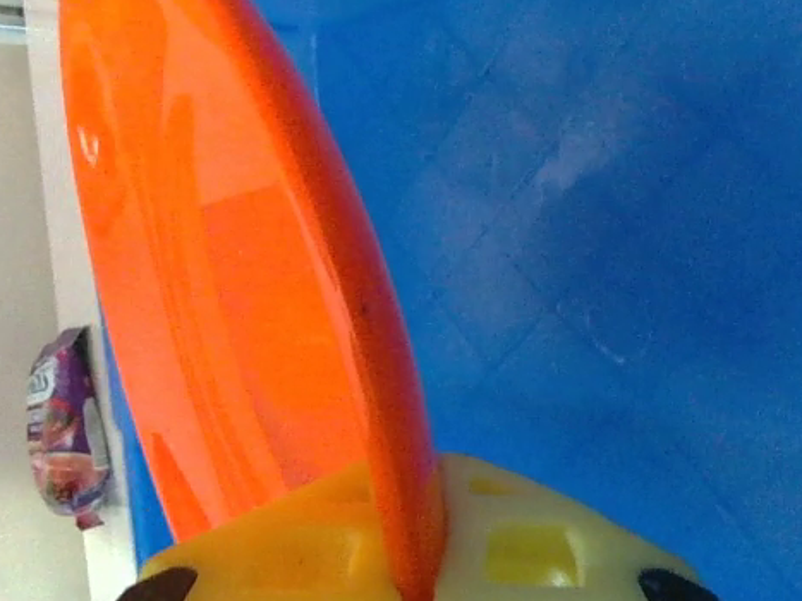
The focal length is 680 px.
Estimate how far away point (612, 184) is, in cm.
19.2
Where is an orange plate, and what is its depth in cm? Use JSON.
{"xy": [301, 387], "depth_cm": 13.1}
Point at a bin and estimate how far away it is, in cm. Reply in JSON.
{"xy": [634, 83], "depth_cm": 18.3}
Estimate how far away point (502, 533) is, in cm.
7.1
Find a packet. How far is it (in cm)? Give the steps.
Pixel: (69, 452)
Edge pixels: (50, 344), (81, 529)
Apparent size = √((81 − 50)² + (529 − 344)²) = 188 px
Real size ≈ 15.3 cm
Distance from the camera = focal length × real size / apparent size = 680 × 15.3 / 188 = 55.3 cm
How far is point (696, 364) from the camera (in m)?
0.181
